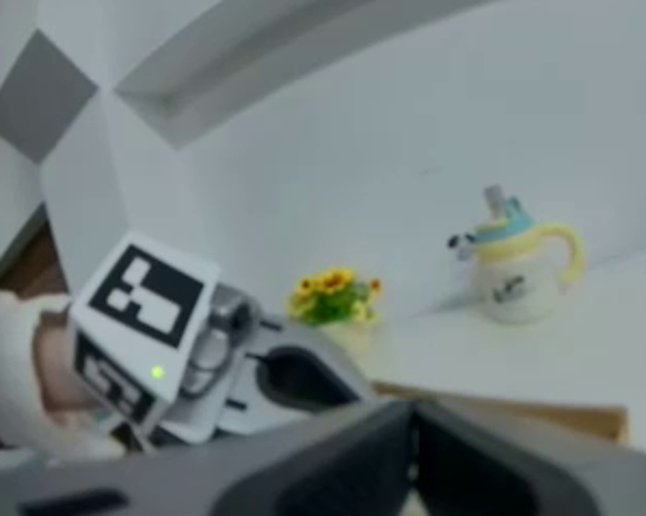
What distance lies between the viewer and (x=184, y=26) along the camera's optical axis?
0.560m

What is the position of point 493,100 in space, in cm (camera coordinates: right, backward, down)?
(30.1, -50.3, -29.5)

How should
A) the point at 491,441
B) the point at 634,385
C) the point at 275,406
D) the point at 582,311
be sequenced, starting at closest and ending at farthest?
the point at 491,441 < the point at 275,406 < the point at 634,385 < the point at 582,311

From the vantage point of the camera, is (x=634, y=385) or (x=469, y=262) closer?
(x=634, y=385)

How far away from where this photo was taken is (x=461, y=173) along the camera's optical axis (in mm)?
559

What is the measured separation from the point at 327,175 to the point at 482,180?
0.313m

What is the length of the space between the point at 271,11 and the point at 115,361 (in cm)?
70.5

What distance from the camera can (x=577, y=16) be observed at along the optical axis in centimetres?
39.5

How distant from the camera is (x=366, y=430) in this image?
0.289 ft

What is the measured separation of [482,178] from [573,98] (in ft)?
0.769

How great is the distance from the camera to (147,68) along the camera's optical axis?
0.649m

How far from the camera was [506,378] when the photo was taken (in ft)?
1.102

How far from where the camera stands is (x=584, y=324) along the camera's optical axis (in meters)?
0.345

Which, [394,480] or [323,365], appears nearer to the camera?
[394,480]

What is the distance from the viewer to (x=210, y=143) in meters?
0.770

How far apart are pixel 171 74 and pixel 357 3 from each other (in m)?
0.453

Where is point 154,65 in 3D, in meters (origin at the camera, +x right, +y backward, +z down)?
(-0.388, -0.649, -0.409)

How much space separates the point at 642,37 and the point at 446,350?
70.6 centimetres

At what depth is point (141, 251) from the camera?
18.7 centimetres

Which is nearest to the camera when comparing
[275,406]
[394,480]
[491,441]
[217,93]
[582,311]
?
[491,441]

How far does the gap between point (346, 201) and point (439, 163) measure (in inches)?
8.01

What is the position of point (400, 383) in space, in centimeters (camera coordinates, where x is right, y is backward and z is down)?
(10.5, -44.0, 18.0)
